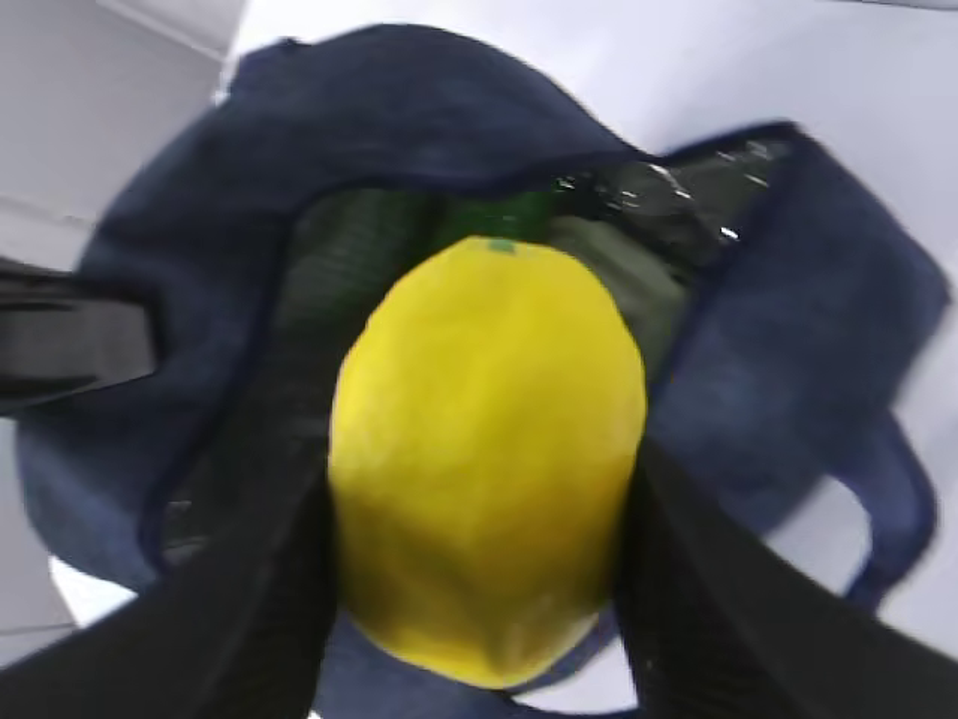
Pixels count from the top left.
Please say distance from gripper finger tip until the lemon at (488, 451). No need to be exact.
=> 3 centimeters
